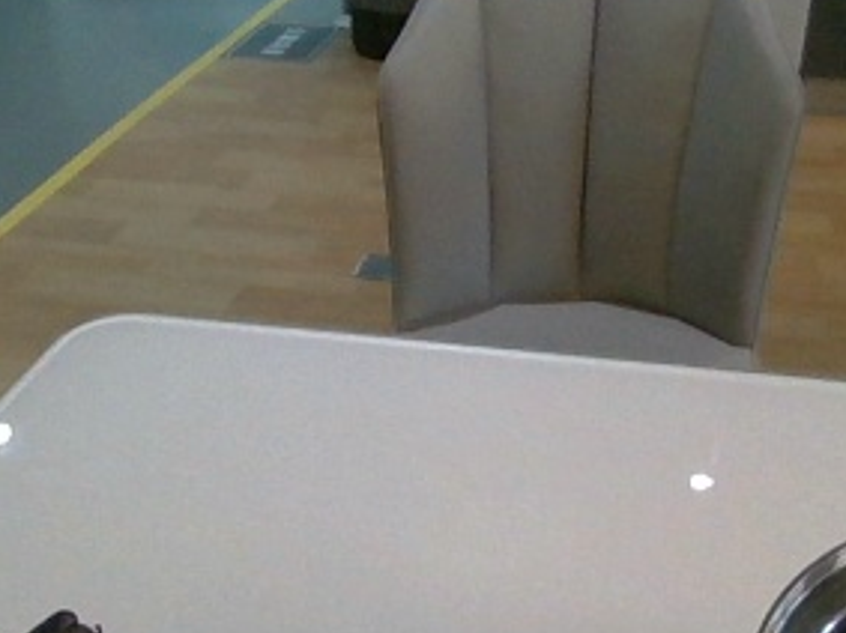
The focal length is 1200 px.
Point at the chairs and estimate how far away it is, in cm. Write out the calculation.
Pixel: (590, 135)
Edge pixels: (382, 106), (792, 151)
Size in pixels = √((792 − 382)² + (151 − 106)²) = 412 px
Physical size ≈ 46.0 cm
Distance = focal length × physical size / size in pixels = 1200 × 46.0 / 412 = 134.0 cm
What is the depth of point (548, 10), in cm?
137.0
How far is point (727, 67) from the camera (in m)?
1.325
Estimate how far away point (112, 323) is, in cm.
88.4
